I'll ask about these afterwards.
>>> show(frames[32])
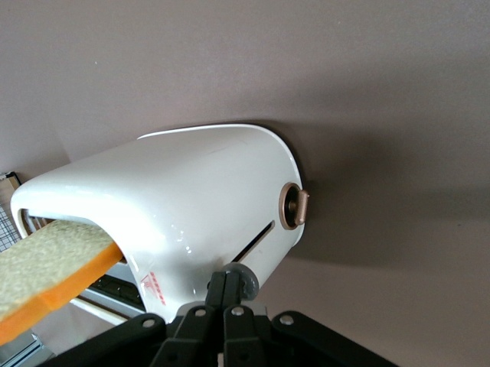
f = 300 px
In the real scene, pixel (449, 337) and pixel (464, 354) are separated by two centimetres, point to point.
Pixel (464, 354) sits twenty-six centimetres from the camera.
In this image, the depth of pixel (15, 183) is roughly sixty-six centimetres.
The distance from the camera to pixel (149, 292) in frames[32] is eighteen centimetres.
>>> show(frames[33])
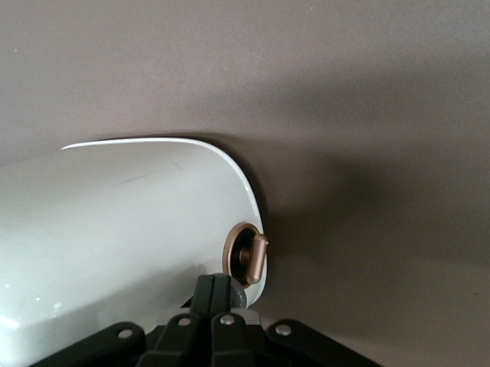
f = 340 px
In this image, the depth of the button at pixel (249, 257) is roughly twenty centimetres.
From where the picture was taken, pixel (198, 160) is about twenty centimetres away.
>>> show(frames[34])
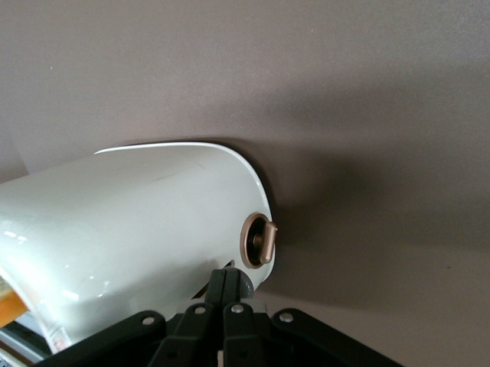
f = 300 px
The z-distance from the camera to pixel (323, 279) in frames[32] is thirty-one centimetres.
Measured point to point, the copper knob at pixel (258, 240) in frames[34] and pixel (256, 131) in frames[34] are eight centimetres apart.
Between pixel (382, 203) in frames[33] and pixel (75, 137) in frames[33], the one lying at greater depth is pixel (75, 137) in frames[33].
